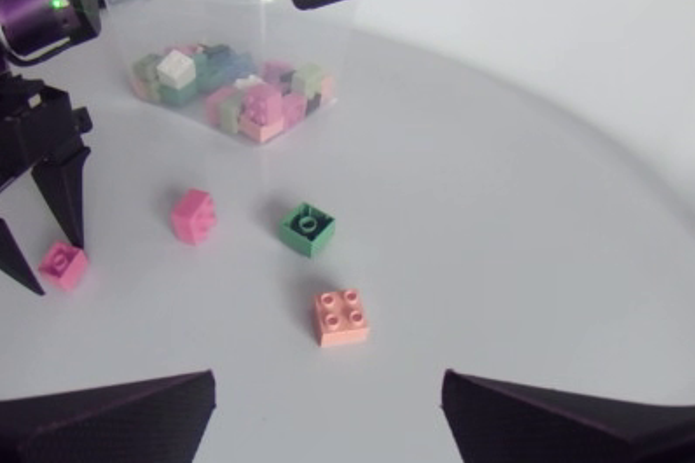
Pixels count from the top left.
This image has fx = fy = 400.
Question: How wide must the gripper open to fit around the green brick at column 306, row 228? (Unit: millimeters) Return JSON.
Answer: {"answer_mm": 38}

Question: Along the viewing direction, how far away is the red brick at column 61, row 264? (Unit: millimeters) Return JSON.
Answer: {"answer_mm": 261}

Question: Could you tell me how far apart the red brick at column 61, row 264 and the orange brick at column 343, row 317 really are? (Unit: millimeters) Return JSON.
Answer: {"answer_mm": 223}

